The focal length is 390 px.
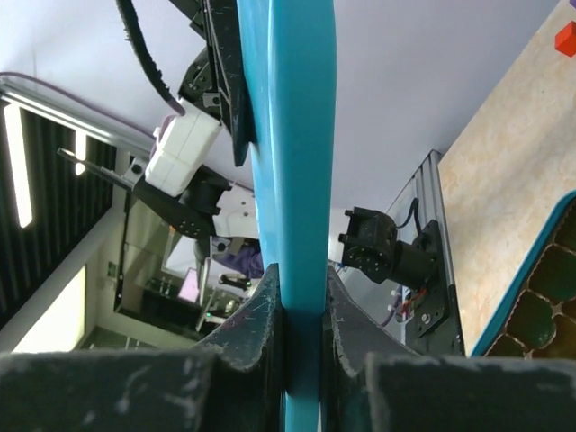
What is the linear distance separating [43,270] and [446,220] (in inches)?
169.37

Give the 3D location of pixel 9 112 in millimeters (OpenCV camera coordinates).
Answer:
(-1880, -704, 2768)

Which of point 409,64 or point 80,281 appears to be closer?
point 409,64

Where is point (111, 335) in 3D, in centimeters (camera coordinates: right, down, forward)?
(-179.7, 121.9, 409.3)

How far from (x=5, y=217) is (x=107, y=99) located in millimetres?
2992

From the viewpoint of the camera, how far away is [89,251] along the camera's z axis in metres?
4.019

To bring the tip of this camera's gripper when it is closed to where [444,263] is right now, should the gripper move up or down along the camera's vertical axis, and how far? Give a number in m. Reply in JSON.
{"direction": "down", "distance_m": 0.047}

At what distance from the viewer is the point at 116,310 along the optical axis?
4076mm

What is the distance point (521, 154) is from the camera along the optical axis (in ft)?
1.561

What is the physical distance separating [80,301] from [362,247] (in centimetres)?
423.7

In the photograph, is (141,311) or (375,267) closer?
(375,267)

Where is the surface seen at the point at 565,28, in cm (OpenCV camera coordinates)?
(34.1, -23.1, 44.9)

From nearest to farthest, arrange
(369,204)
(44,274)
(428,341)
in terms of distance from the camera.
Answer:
(428,341), (369,204), (44,274)

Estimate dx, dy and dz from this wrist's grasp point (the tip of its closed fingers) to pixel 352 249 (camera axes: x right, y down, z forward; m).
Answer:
(0.083, 0.025, 0.388)

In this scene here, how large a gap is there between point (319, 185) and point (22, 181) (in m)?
3.702

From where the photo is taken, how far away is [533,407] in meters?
0.030

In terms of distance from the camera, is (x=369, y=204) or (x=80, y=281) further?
(x=80, y=281)

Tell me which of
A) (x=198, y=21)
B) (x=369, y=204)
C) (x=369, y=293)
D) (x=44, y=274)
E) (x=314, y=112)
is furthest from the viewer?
(x=44, y=274)

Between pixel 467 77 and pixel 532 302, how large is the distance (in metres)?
0.507

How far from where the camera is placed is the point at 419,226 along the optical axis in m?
0.680

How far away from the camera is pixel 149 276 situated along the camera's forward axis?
4.080m

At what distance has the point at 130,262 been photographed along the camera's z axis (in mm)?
4061

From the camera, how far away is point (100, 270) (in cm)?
406.6

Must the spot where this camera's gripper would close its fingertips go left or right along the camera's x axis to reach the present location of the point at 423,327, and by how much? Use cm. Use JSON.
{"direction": "right", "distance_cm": 18.2}

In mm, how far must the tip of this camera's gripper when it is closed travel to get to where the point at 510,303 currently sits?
252

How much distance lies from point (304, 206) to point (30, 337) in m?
4.635

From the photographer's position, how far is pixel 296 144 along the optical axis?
7.6 cm
